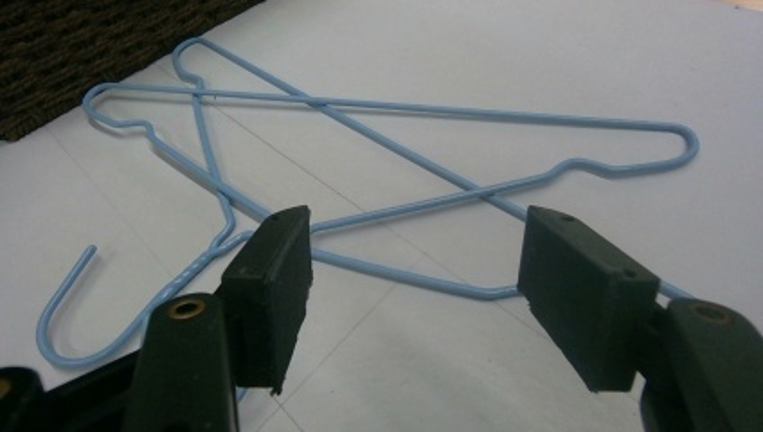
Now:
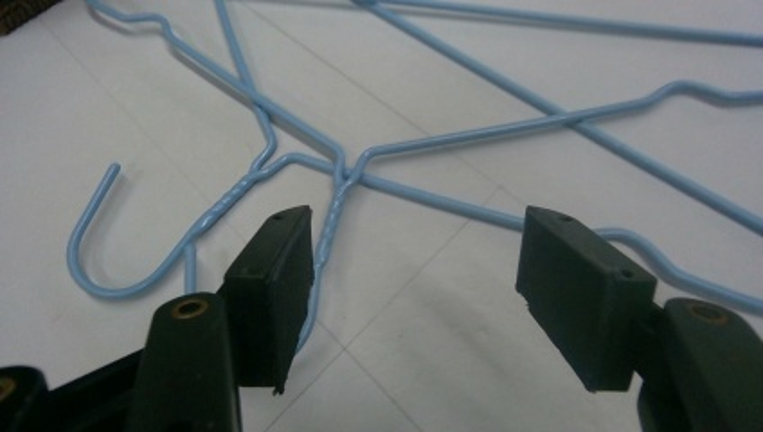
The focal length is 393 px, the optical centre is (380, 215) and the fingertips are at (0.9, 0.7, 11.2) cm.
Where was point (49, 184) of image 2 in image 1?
[31, 266]
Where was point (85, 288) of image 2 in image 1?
[49, 360]
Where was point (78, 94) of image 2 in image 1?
[69, 188]
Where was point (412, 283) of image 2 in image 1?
[345, 342]
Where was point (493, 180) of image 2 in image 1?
[419, 248]
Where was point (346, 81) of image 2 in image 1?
[298, 169]
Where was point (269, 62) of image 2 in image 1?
[234, 156]
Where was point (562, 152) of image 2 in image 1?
[478, 221]
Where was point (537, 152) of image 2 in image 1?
[456, 222]
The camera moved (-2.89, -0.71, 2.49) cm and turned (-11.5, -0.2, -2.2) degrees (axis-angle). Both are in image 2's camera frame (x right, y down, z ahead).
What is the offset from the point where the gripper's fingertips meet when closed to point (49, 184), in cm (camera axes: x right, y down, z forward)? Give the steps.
In image 1: (31, 266)
Lens distortion: small
With the camera's turn undone = (31, 266) rotated by (11.5, 0.2, 2.2) degrees = (34, 173)
Shift in x = 34 - 49 = -15 px
Pixels from centre = 34 - 380 = -346 px
Depth = (focal length × move right - pixels from centre × move ahead) / shift = (393 × (-2.89) - (-346) × 2.49) / (-15) = (-1135.77 - (-861.54)) / (-15) = -274.23 / (-15) = 18.3 cm
Right of the camera ≈ -15.6 cm
Down from the camera ≈ -1.5 cm
Offset = (right, down, depth) - fingertips = (-15.6, -1.5, 18.3) - (0.9, 0.7, 11.2) = (-16.5, -2.2, 7.1) cm
Is that point where the fingertips would close? no
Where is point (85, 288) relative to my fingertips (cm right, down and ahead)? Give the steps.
In image 1: (49, 360)
Lens distortion: small
With the camera's turn undone = (49, 360) rotated by (11.5, 0.2, 2.2) degrees = (63, 263)
Shift in y = 263 - 288 = -25 px
Pixels from centre = 263 - 215 = 48 px
Depth = (focal length × move down - pixels from centre × move ahead) / shift = (393 × (-0.71) - 48 × 2.49) / (-25) = (-279.03 - 119.52) / (-25) = -398.55 / (-25) = 15.9 cm
Right of the camera ≈ -12.1 cm
Down from the camera ≈ 3.0 cm
Offset = (right, down, depth) - fingertips = (-12.1, 3.0, 15.9) - (0.9, 0.7, 11.2) = (-13.0, 2.3, 4.7) cm
Is that point where the fingertips would close? no
